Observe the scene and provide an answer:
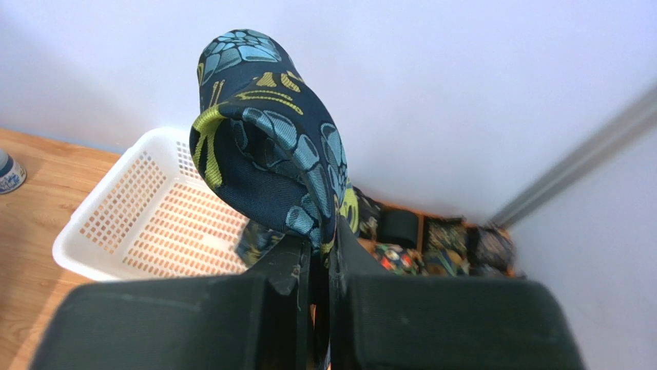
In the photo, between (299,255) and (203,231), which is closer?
(299,255)

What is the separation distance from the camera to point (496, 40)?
36.1 centimetres

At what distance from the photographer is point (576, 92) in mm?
395

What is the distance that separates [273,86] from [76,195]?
2.140ft

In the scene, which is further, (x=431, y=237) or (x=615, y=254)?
(x=431, y=237)

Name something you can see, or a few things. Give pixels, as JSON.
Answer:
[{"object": "dark tie", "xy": [266, 146]}]

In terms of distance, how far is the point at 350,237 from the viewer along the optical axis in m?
0.11

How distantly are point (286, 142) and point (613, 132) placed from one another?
1.656ft

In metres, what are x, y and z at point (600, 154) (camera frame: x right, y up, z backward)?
(0.374, 0.040, -0.443)

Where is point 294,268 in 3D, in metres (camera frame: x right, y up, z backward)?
(-0.008, -0.022, -0.086)

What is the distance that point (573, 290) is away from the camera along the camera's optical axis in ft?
1.59

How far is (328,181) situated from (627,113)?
48.1cm

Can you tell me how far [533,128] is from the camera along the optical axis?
44.9 centimetres

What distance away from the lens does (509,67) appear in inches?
15.12

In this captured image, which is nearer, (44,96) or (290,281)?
(290,281)

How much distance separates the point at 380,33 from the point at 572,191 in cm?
38.0

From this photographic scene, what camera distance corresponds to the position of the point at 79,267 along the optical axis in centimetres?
43.4

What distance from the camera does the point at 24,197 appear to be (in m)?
0.58
